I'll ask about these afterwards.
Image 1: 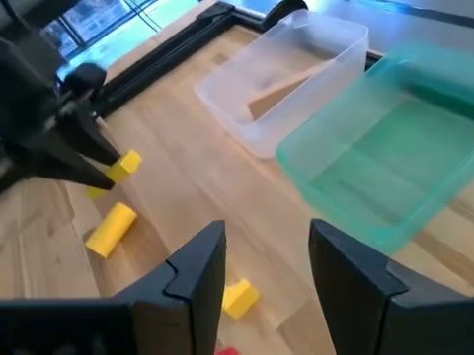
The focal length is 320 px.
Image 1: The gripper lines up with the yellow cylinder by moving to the left.
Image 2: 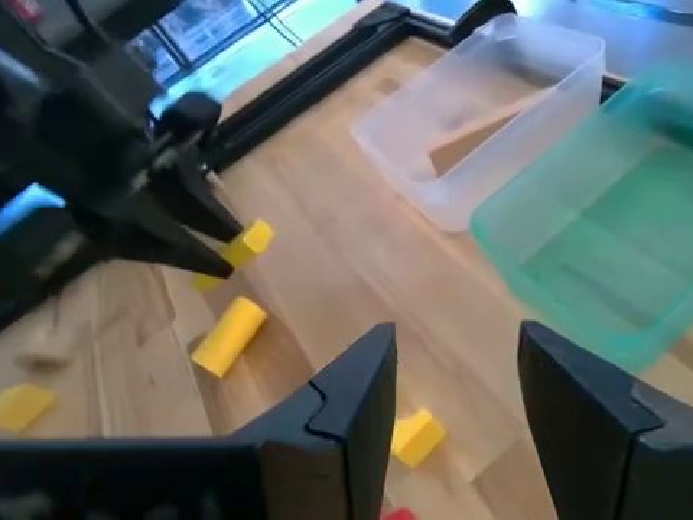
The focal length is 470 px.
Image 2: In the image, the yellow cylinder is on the left.
